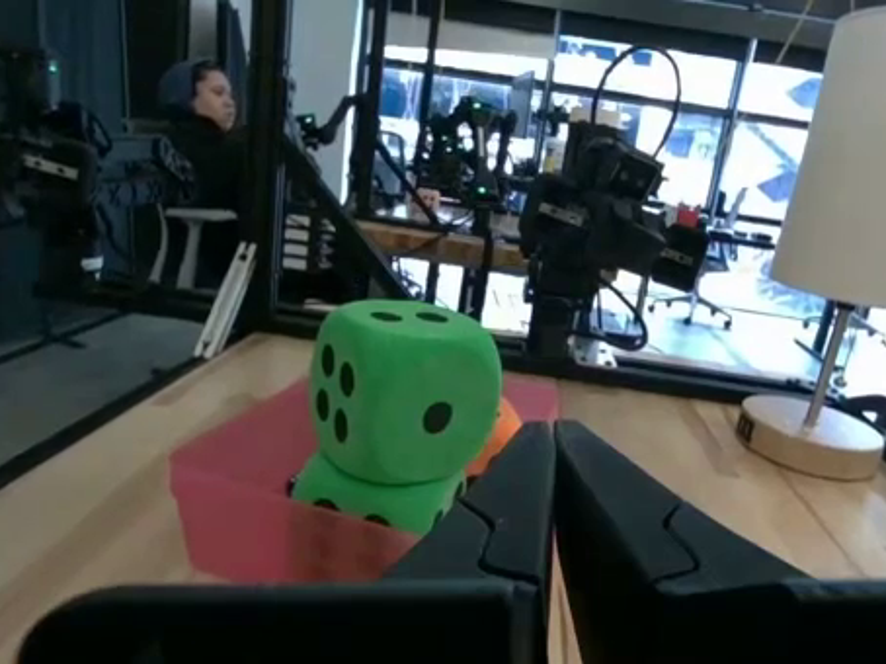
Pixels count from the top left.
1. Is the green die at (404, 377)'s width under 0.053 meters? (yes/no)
No
